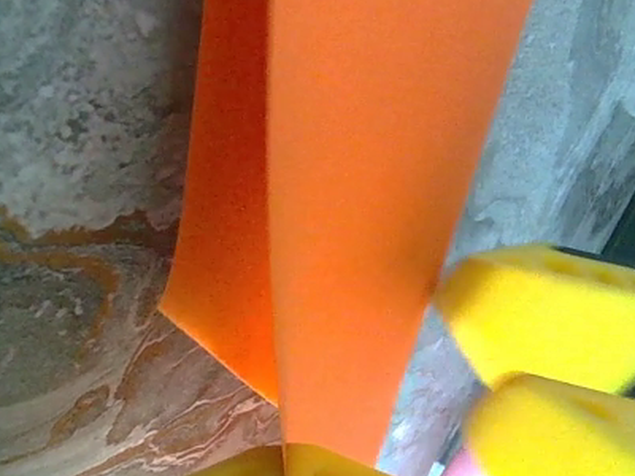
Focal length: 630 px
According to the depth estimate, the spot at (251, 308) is 9.1 centimeters from the camera.
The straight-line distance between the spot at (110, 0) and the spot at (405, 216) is 8.1 centimeters.
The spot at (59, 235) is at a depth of 6.8 centimeters.
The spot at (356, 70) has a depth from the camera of 9.3 centimeters.
